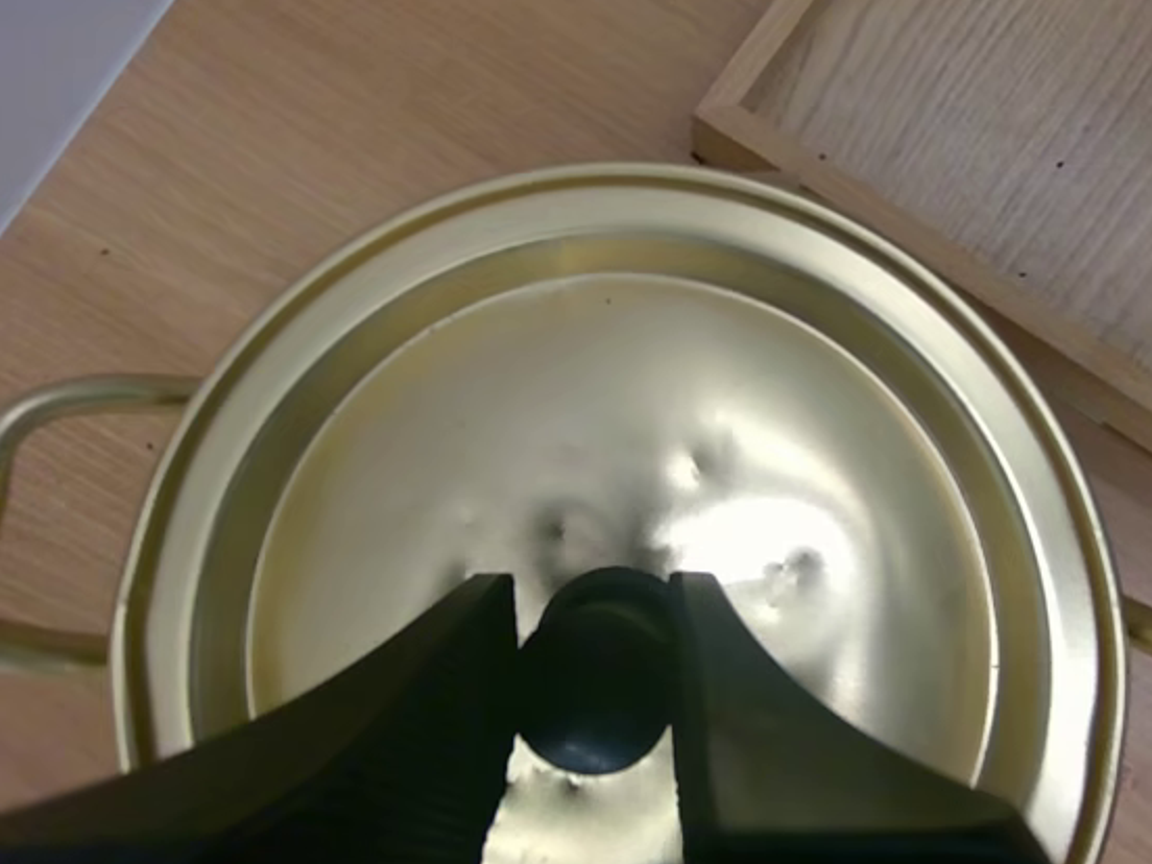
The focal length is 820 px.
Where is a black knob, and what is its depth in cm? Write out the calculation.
Location: (595, 685)
Endpoints: (594, 570), (594, 775)
Span in the image = 775 - 570 = 205 px
True span ~ 3.0 cm
Distance from the camera = focal length * true span / span in the image = 820 * 3.0 / 205 = 12.0 cm
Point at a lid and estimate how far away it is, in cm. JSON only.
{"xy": [687, 430], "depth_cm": 14.5}
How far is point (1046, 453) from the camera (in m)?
0.139
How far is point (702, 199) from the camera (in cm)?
14.0
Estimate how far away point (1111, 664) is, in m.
0.135
